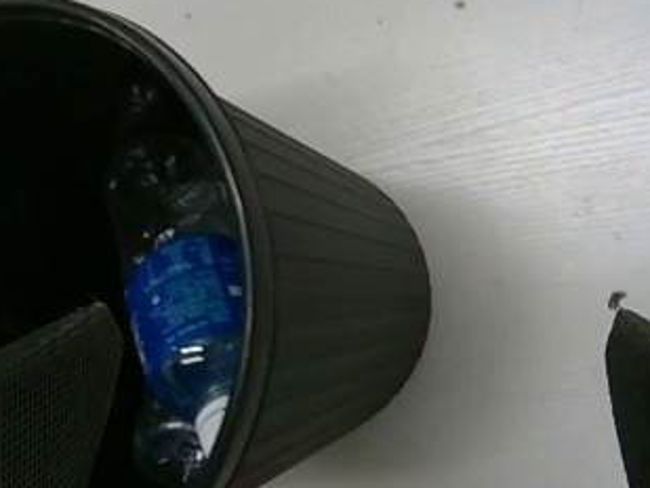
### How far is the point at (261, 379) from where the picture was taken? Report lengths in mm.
approximately 271 millimetres

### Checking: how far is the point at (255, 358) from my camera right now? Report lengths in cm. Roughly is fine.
approximately 27 centimetres

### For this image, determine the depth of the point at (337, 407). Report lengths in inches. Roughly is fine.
approximately 15 inches

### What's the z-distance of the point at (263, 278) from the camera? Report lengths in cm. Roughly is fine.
approximately 27 centimetres

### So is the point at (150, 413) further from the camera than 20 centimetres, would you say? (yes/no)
yes

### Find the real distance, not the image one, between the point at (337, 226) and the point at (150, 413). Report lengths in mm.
approximately 144 millimetres

